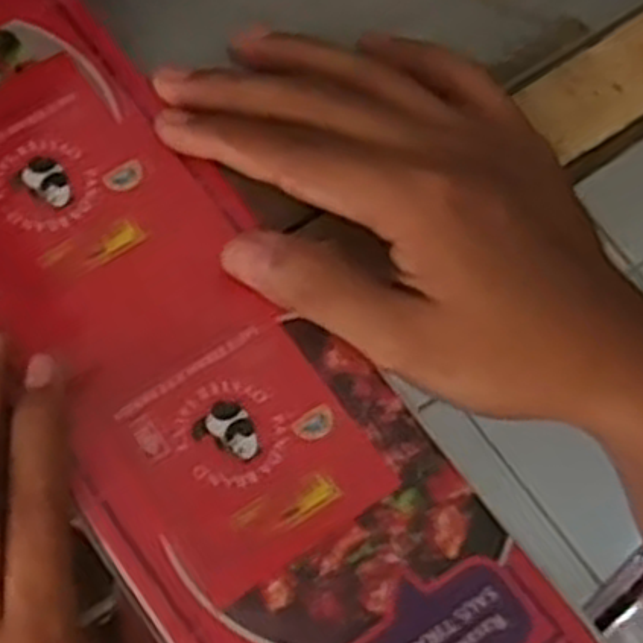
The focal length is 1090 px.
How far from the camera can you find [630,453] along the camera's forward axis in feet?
1.22

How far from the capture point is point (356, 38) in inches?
16.19

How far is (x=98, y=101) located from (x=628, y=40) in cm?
20.1

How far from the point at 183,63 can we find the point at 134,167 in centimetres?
4.7

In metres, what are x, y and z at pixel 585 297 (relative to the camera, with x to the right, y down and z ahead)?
(0.083, -0.007, 0.363)

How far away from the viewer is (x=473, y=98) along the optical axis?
1.270 ft

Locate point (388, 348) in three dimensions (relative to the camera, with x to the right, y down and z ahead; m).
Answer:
(0.020, 0.009, 0.351)

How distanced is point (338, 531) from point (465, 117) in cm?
14.4

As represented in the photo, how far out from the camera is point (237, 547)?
0.33 meters

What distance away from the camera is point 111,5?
405 mm

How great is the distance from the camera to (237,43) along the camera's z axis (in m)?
0.40

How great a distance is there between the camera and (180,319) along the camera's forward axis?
0.36m

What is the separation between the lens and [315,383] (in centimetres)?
35.3

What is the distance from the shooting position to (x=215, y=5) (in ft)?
1.35

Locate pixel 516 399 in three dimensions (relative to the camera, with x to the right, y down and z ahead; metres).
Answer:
(0.061, 0.025, 0.356)

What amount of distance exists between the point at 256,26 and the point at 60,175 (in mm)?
89

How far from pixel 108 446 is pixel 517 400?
0.13m

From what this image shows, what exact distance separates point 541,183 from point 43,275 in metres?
0.17
